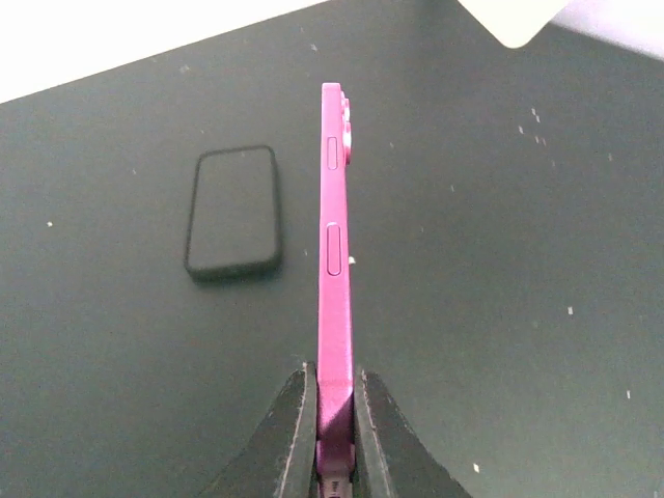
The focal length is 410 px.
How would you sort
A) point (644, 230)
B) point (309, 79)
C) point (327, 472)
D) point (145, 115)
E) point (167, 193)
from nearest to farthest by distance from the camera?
1. point (327, 472)
2. point (644, 230)
3. point (167, 193)
4. point (145, 115)
5. point (309, 79)

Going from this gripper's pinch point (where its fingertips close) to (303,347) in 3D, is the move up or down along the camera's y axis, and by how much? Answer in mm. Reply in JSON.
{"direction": "down", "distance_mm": 31}

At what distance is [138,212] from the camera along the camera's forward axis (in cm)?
36.6

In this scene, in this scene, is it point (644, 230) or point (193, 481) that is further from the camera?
point (644, 230)

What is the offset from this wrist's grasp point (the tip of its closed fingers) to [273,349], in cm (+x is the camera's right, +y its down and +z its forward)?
(-4.1, 3.2, 17.8)

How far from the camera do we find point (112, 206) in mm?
371

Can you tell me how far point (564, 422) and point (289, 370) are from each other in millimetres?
167

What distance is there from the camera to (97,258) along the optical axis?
0.33m

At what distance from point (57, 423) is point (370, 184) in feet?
0.96

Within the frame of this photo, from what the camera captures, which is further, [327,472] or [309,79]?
[309,79]

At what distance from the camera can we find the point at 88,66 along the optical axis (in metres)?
0.54

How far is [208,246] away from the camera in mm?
320

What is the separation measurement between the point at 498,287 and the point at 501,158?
0.512 feet

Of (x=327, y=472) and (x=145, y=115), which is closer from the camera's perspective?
(x=327, y=472)

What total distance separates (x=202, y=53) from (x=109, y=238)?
0.35 m

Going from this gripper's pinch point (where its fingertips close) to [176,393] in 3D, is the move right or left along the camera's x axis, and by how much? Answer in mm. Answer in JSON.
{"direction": "left", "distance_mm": 99}

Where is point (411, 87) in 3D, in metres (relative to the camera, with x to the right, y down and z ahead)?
(0.093, -0.195, 0.484)

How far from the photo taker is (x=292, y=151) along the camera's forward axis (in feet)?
1.35

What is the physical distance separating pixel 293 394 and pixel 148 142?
429 mm

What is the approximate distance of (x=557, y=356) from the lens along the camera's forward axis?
26.2 cm

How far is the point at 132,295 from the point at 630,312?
1.176ft

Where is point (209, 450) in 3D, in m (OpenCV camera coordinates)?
(-0.072, 0.115, 0.234)

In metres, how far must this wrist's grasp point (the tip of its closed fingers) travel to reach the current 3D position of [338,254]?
0.03

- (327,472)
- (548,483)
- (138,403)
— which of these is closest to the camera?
(327,472)

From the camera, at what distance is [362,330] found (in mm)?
280

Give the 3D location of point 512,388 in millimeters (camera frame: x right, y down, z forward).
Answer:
(110, 84, 250)

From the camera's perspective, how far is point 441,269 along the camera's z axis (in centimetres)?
31.1
